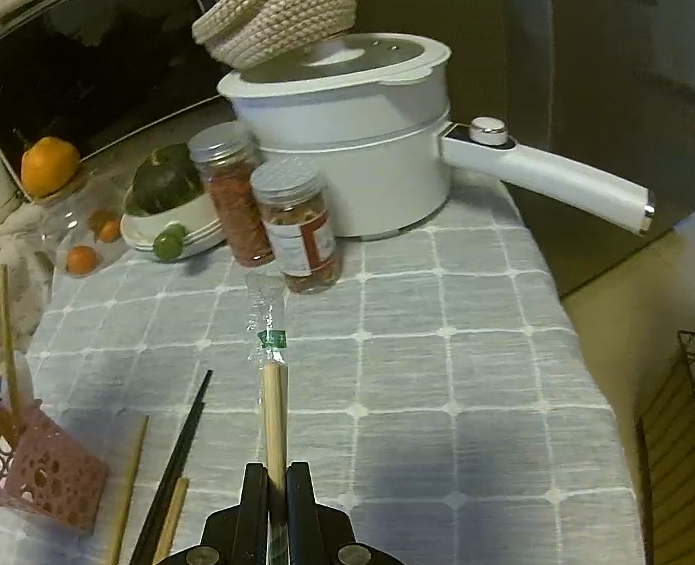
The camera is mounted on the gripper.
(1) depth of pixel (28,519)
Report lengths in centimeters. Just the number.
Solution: 24.0
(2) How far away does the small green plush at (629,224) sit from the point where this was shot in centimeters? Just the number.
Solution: small green plush not found
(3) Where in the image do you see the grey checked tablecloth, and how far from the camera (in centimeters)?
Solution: (445,381), 30.6 centimeters
